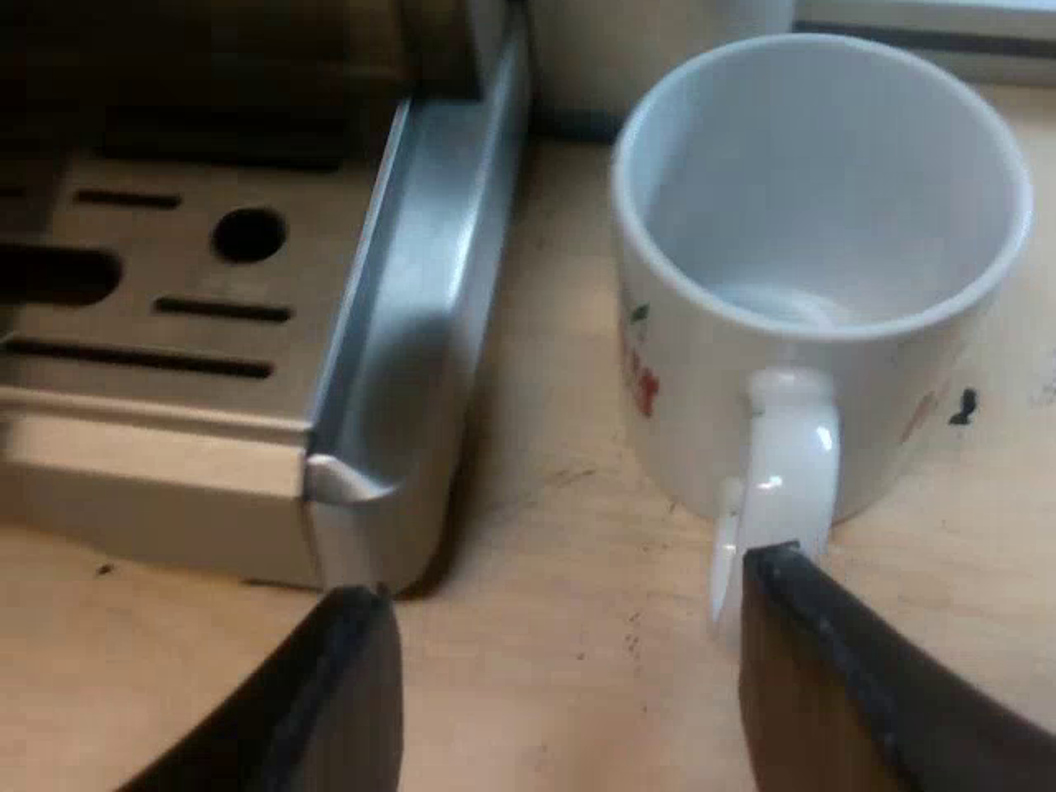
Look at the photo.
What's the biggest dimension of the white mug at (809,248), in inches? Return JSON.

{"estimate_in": 4.7}

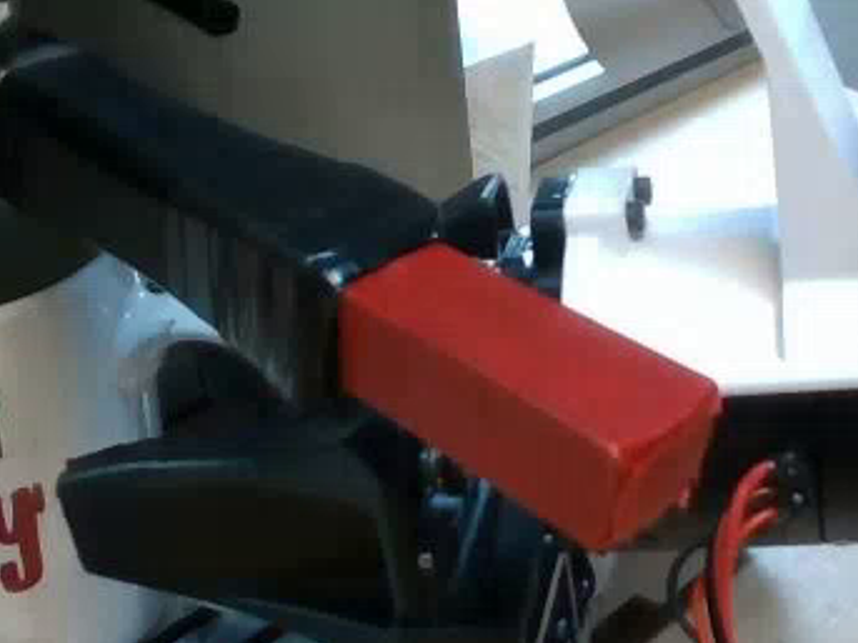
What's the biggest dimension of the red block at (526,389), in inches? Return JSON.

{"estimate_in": 1.9}

